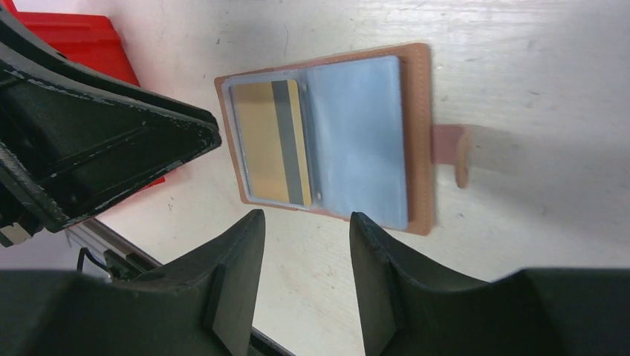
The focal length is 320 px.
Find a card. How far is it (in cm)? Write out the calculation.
Pixel: (265, 100)
Endpoints: (263, 82), (278, 201)
Size in the image = √((278 - 263)² + (201 - 82)²) = 120 px
Real size ≈ 8.6 cm
Depth = focal length × real size / size in the image = 320 × 8.6 / 120 = 22.9 cm
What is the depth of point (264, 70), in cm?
22.0
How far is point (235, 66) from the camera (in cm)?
23.7
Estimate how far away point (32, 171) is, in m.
0.14
